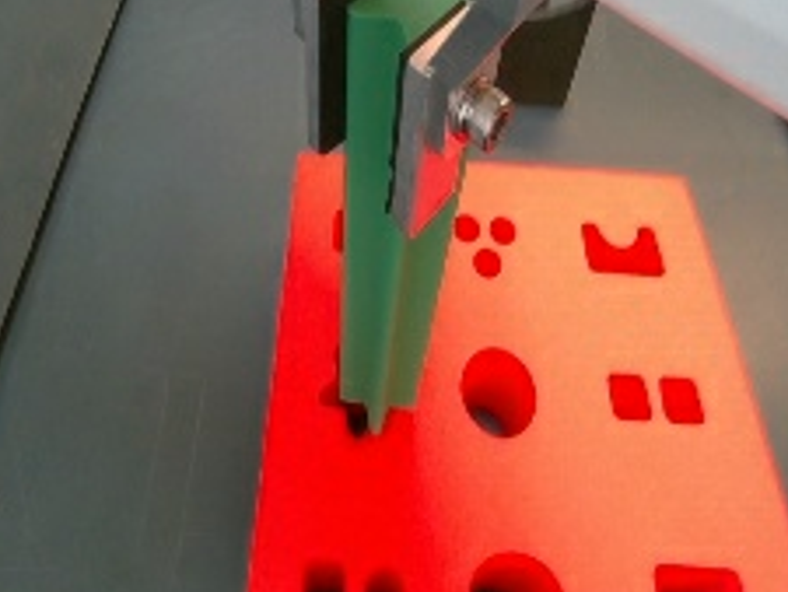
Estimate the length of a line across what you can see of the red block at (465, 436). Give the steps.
Physical size: about 22.8 cm
Edge pixels: (267, 436), (761, 436)
Apparent size = 761 - 267 = 494 px
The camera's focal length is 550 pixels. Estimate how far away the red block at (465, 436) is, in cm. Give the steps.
Distance = focal length * physical size / apparent size = 550 * 22.8 / 494 = 25.4 cm
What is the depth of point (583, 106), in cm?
42.0
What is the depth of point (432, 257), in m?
0.17
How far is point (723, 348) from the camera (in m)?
0.27
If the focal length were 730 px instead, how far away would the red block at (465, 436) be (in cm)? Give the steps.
Distance = focal length * physical size / apparent size = 730 * 22.8 / 494 = 33.7 cm
